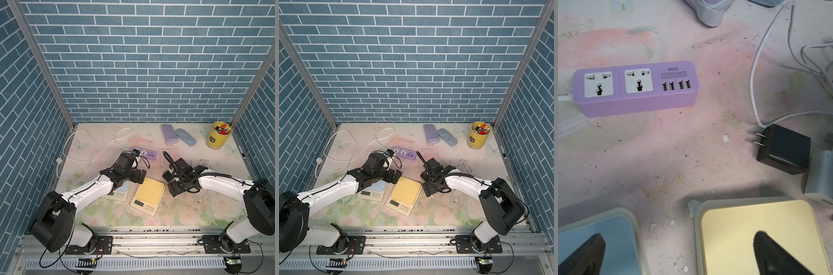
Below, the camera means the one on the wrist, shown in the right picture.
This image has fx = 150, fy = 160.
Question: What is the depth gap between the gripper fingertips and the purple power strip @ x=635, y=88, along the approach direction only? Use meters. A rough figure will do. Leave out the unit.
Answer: 0.14

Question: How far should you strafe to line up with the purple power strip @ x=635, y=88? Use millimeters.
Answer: left 54

